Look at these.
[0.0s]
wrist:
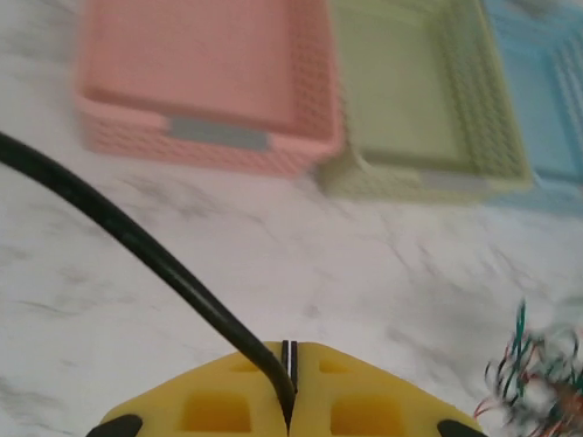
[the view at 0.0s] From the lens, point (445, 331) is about 46 centimeters away.
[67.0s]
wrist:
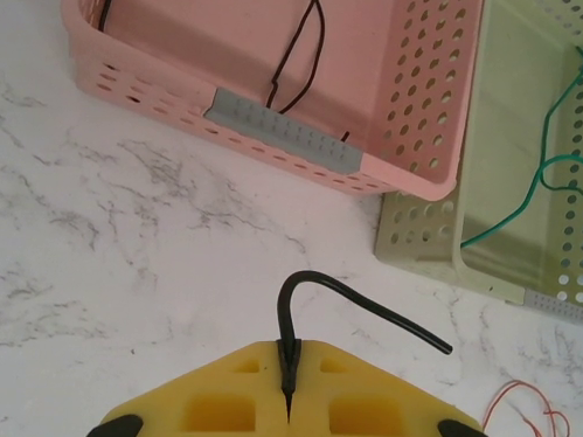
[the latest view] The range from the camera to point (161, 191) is 26 centimeters.
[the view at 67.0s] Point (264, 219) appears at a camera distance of 29 centimeters.
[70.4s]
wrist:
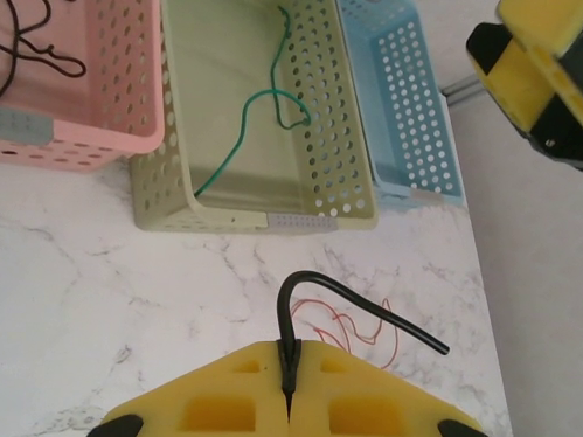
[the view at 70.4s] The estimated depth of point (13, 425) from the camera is 25 centimeters.
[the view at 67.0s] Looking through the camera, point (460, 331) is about 36 centimeters away.
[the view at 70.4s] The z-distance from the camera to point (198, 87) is 41 centimeters.
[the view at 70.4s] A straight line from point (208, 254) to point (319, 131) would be 18 centimeters long.
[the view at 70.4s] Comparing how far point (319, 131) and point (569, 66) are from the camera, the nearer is point (569, 66).
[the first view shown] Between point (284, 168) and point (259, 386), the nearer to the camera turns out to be point (259, 386).
